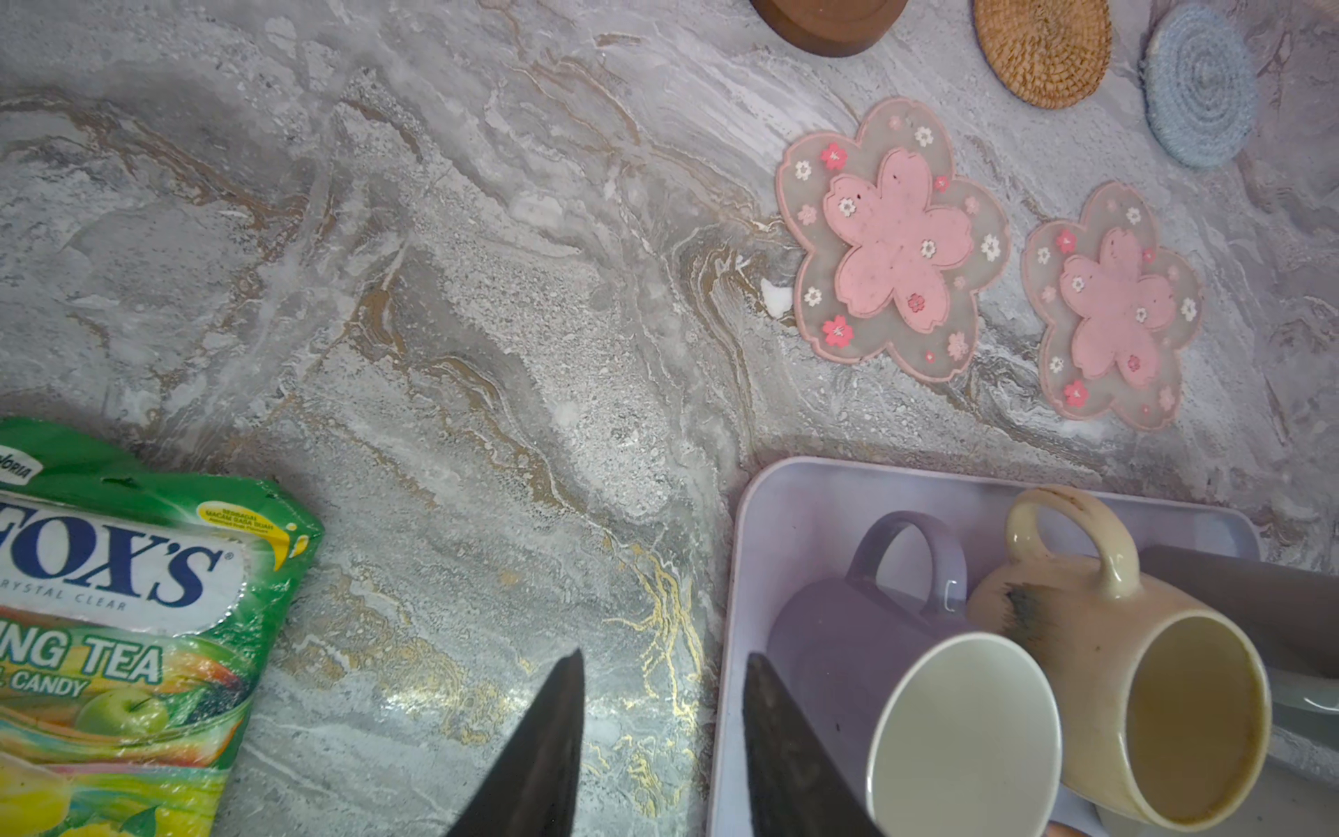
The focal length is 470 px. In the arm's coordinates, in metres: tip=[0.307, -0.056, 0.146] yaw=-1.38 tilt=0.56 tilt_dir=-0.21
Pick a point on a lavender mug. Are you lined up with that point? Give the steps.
Lavender mug: pixel (834, 637)
Going straight down, the gripper lands at: (591, 537)
Offset right in the picture ≈ 0.099 m
Offset up in the picture ≈ -0.035 m
Picture right, in the arm's axes = (cos(yaw), sin(yaw)) = (cos(-1.38), sin(-1.38)) = (0.190, -0.982)
Picture up, in the arm's axes = (-sin(yaw), cos(yaw)) = (0.982, 0.190)
Move = offset right × picture right + offset up × picture up = 0.099 × (0.190, -0.982) + (-0.035) × (0.982, 0.190) = (-0.016, -0.104) m
Goal = tip + move = (0.307, -0.056) + (-0.016, -0.104) = (0.291, -0.160) m
Distance to move = √((-0.016)² + (-0.104)²) = 0.105 m
Lined up (within 0.02 m)? 0.105 ≥ 0.02, so no
